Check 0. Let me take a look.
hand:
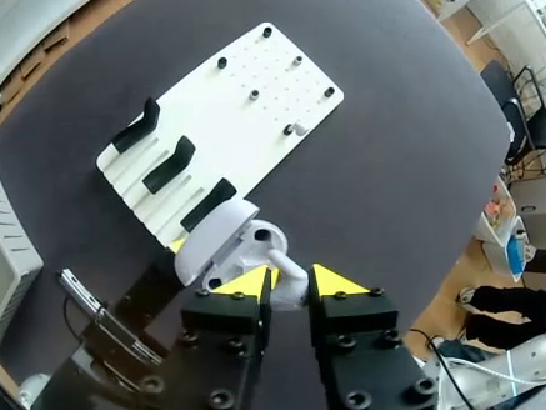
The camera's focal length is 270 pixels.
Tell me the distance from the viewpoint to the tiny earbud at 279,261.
10.5 cm.

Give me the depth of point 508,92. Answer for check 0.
89.6 cm.

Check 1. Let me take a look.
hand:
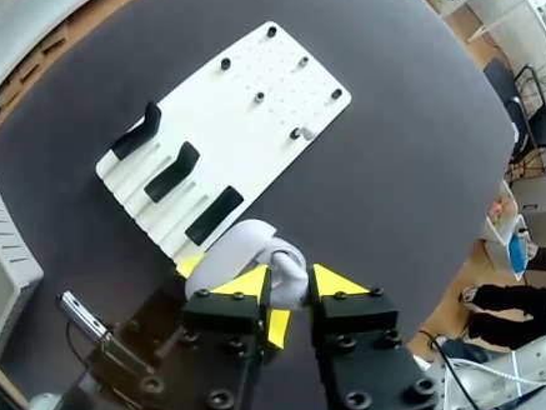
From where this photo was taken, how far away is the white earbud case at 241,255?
9.8 cm.

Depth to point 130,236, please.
27.0 cm.

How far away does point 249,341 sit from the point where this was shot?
7.4 cm.

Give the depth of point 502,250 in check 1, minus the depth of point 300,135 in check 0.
80.1 cm.

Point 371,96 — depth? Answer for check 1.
33.2 cm.

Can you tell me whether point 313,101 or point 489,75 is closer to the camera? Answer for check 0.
Point 313,101.

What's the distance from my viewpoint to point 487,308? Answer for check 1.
102.7 cm.

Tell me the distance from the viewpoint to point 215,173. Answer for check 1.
28.4 cm.

